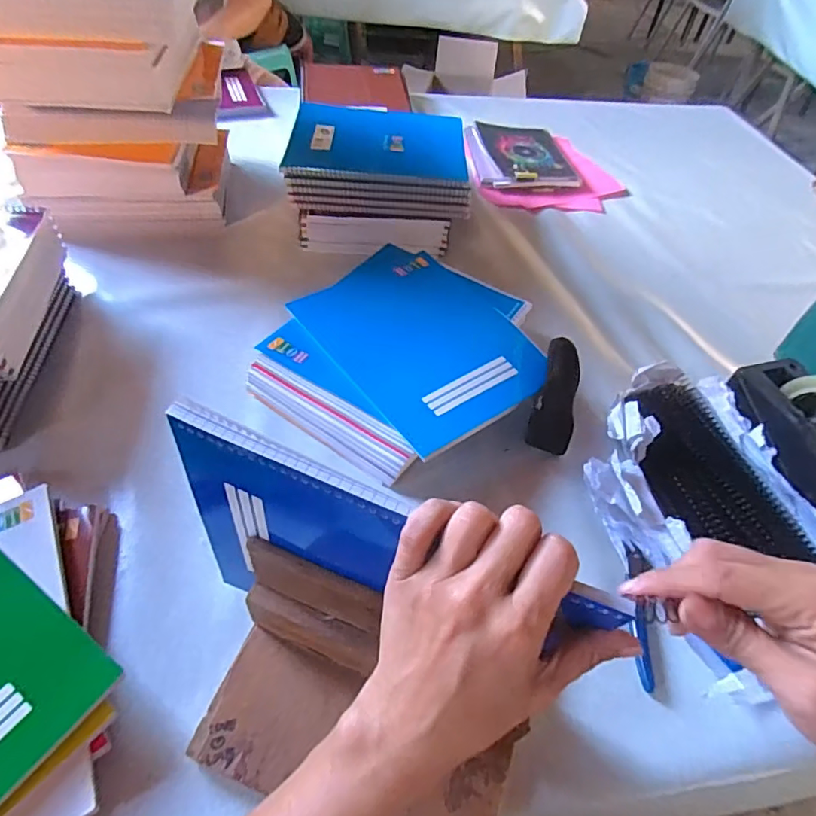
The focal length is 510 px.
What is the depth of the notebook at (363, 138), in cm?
74.8
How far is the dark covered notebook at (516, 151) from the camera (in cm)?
96.0
